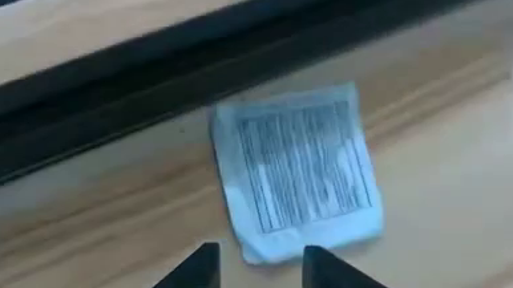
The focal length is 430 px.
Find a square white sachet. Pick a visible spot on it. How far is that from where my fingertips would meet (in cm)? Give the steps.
Where the fingertips would meet: pixel (269, 270), depth ~ 11.0 cm
Square white sachet: pixel (302, 197), depth ~ 13.4 cm
Forward = object depth - fingertip depth = 13.4 - 11.0 = 2.4 cm
Right of the fingertips ~ 1.2 cm
Down from the fingertips ~ -1.9 cm
Straight-line distance = sqrt(forward**2 + right**2 + down**2) = sqrt(2.4**2 + 1.2**2 + (-1.9)**2) = 3.3 cm
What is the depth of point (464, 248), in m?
0.147
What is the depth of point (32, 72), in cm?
10.5
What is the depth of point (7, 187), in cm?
11.8
